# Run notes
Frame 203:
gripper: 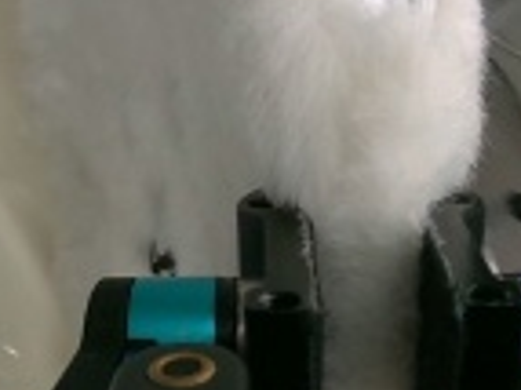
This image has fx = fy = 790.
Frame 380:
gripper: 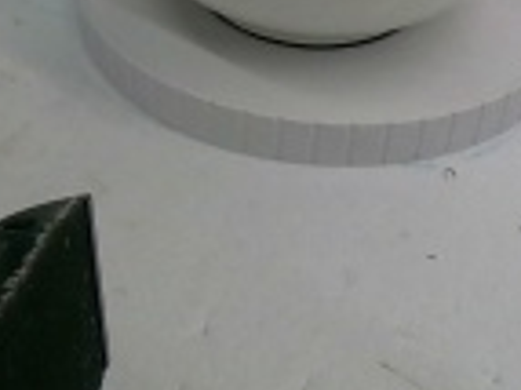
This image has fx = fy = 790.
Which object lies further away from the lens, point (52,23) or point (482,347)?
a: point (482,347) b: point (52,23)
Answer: b
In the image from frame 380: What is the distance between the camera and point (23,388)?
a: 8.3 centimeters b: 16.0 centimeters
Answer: a
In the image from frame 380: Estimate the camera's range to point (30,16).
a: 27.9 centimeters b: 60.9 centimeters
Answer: a
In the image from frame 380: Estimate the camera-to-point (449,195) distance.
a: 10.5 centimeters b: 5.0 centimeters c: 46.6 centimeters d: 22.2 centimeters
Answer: d
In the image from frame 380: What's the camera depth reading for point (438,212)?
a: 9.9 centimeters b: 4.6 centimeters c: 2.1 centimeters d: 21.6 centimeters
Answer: d
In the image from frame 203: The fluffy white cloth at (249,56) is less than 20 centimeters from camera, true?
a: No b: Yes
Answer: b
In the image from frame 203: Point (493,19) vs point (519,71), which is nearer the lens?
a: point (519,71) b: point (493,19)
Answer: b
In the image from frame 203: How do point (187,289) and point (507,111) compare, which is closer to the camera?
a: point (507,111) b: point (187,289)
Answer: b
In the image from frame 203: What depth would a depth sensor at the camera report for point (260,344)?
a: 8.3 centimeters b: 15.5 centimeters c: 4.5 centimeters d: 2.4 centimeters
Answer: a
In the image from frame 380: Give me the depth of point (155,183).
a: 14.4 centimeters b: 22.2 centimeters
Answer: b
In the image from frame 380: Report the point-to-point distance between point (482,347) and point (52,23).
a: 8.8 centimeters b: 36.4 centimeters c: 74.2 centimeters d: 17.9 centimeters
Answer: d
